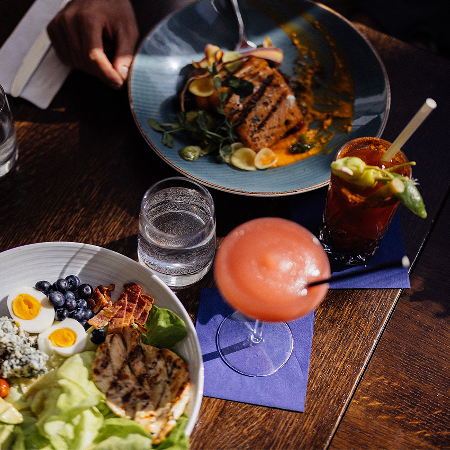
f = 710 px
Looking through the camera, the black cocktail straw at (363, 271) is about 23.6 inches away.
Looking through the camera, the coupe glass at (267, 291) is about 24.8 inches away.
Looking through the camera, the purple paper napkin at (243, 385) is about 27.3 inches away.
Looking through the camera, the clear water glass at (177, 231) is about 30.0 inches away.
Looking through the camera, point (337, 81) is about 36.4 inches away.
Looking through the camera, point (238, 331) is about 28.9 inches away.
